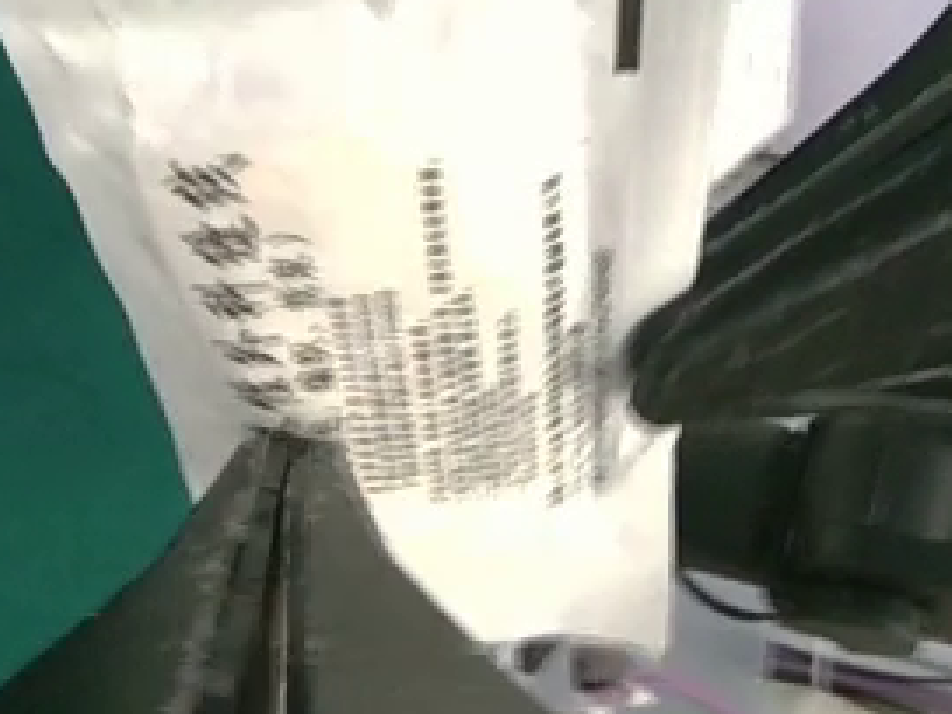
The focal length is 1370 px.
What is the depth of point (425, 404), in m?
0.139
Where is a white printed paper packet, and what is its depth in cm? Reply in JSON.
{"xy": [372, 78], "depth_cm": 11.0}
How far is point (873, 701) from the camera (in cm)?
82.0
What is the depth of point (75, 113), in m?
0.112
